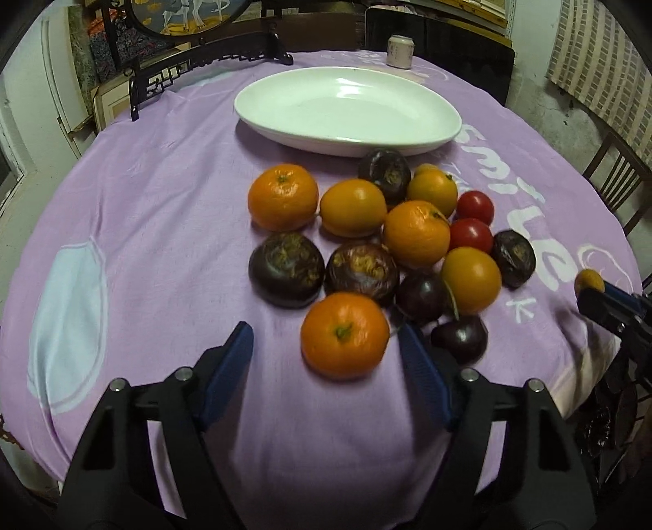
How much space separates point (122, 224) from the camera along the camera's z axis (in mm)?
161

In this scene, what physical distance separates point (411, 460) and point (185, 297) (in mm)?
146

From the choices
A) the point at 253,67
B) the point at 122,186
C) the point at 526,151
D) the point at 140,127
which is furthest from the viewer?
the point at 253,67

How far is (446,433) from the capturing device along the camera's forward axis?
87 mm

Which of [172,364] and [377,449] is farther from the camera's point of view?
[172,364]

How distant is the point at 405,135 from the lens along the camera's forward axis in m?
0.229

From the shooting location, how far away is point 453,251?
4.98 inches

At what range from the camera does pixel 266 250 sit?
0.122 m

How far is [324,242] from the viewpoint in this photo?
0.153 metres

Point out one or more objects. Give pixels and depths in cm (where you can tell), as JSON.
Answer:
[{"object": "fruit", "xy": [588, 281]}, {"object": "mandarin", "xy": [344, 334], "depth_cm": 9.2}, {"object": "can", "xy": [401, 51], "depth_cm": 42.3}, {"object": "white oval dish", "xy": [428, 135]}]

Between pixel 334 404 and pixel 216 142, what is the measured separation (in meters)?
0.257

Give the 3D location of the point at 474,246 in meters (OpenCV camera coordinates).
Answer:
(0.089, -0.007, 0.132)

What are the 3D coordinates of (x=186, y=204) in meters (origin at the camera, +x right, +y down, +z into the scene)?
(-0.109, -0.042, 0.171)

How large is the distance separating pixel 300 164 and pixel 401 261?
12.3cm

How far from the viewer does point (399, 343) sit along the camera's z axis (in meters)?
0.117

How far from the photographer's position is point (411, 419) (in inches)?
3.67

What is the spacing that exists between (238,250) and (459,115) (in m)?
0.268

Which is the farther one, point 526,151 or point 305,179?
point 526,151
